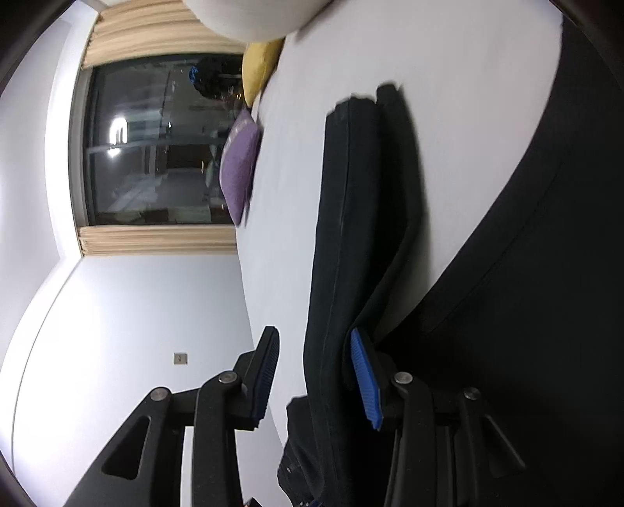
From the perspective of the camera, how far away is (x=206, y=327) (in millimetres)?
1694

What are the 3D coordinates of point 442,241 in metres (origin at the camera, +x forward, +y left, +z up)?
(0.113, -0.070, 0.013)

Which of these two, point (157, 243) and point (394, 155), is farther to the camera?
point (157, 243)

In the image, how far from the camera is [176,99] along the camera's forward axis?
1.926m

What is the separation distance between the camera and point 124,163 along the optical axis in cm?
211.7

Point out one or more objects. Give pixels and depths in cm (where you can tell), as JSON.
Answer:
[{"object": "folded dark pant leg", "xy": [351, 218], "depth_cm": 12.8}, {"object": "yellow cushion", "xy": [259, 62]}, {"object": "purple cushion", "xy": [240, 172], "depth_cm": 81.2}, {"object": "dark window", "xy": [156, 140]}]

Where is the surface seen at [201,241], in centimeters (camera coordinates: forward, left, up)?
(231.4, 114.2, 27.2)

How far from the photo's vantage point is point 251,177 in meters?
0.834

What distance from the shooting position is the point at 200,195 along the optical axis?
9.184 ft

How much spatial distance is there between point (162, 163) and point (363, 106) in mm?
3234

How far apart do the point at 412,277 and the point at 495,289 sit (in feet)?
0.186

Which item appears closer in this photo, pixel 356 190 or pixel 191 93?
pixel 356 190

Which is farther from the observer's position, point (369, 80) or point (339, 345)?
point (369, 80)

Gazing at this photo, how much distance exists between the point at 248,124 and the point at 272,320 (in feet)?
2.314

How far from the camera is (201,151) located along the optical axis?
258.8 cm

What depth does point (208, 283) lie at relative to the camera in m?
2.084

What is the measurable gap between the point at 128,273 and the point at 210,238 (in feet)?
3.146

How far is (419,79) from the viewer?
0.376 feet
